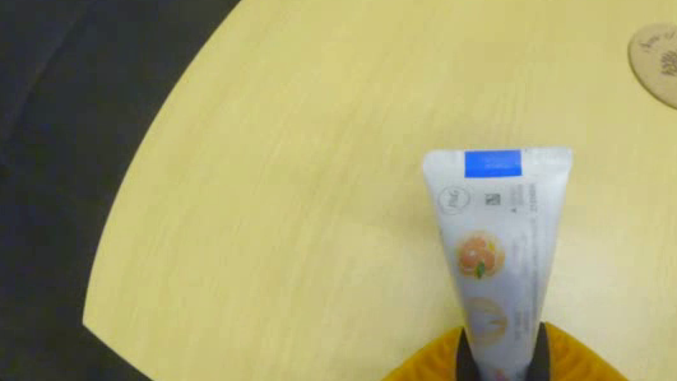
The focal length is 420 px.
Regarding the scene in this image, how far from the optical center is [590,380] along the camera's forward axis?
89 mm

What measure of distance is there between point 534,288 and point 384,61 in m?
0.242

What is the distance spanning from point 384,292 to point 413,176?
84mm

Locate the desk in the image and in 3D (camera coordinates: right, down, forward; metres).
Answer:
[353, 116], at (0.009, -0.057, 0.281)

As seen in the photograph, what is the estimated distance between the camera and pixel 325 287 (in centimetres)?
24.8

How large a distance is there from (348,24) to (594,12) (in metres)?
0.205

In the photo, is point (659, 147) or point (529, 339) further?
point (659, 147)

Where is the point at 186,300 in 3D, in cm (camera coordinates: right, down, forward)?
(-11.7, 8.7, 27.4)

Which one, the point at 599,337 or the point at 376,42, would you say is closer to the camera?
the point at 599,337

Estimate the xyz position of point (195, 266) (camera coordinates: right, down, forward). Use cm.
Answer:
(-10.8, 6.1, 28.0)

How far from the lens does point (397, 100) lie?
0.906 feet

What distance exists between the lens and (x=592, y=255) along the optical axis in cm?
20.9

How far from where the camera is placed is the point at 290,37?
324 millimetres

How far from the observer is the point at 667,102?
0.701 feet

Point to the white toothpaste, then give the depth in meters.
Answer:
[494,244], 0.090 meters

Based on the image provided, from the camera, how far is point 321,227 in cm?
26.1

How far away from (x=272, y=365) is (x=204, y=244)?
0.335 ft

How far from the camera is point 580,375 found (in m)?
0.092
